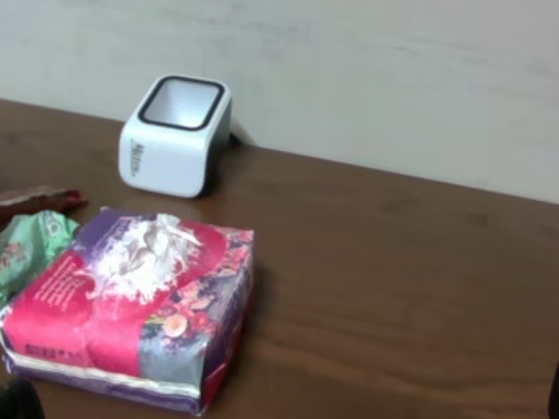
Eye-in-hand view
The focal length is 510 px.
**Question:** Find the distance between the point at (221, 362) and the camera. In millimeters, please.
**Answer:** 282

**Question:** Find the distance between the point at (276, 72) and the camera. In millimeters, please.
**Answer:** 578

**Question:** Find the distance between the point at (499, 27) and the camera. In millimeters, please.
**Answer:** 507

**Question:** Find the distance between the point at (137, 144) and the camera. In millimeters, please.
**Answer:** 477

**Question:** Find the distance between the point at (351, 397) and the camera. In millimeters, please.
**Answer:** 303

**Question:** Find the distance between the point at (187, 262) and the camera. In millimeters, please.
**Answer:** 309

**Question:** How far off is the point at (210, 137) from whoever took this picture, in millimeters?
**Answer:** 477

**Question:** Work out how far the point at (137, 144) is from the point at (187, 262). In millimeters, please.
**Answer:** 207

